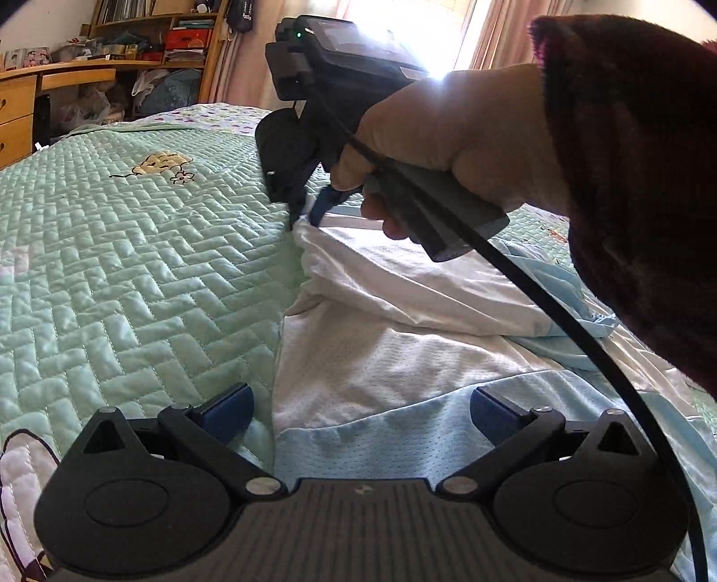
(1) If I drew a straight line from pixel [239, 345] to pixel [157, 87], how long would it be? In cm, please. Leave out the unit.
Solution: 211.1
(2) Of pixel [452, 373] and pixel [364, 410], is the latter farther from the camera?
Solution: Nope
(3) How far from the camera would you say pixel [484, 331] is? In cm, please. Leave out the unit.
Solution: 22.2
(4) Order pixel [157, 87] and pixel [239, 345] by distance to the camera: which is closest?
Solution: pixel [239, 345]
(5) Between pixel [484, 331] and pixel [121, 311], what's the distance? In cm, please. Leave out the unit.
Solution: 23.3
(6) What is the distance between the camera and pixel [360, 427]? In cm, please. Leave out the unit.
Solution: 13.9
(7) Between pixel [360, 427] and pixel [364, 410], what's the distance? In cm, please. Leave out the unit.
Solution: 1.0
